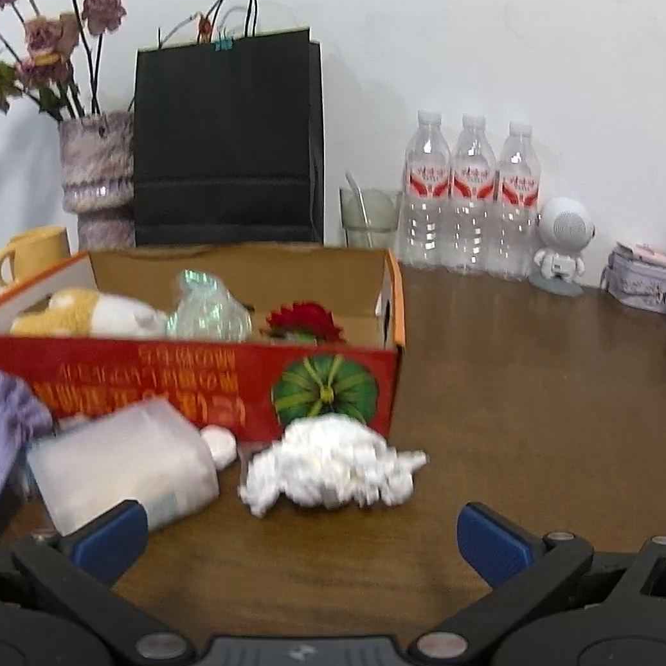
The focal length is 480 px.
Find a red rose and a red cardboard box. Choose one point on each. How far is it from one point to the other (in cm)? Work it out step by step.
Red rose: pixel (308, 319), depth ≈ 35.5 cm
Red cardboard box: pixel (251, 388), depth ≈ 26.8 cm
Gap across the image ≈ 6.2 cm
Depth gap = 35.5 - 26.8 = 8.7 cm
Total distance = √(gap across the image² + depth gap²) = √(6.2² + 8.7²) = 10.7 cm
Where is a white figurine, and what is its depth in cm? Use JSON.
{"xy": [565, 225], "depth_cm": 54.4}
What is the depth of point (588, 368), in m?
0.387
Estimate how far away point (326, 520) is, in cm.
23.7
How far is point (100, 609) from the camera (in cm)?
6.2
